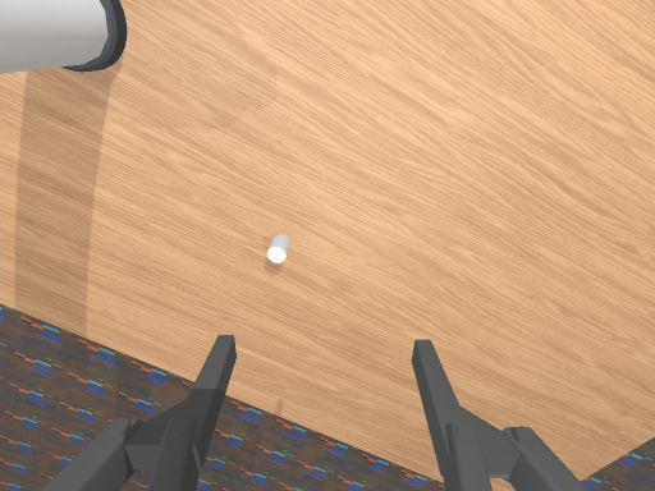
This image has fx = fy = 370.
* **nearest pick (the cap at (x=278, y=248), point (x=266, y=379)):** the cap at (x=278, y=248)
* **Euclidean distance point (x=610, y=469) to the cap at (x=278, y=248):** 84.4 in
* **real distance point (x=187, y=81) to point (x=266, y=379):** 16.4 in
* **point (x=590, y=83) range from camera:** 13.6 in
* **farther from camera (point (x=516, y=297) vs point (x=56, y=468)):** point (x=56, y=468)
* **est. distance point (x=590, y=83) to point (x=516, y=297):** 9.7 in
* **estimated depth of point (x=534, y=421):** 22.5 in
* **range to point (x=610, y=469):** 67.4 in
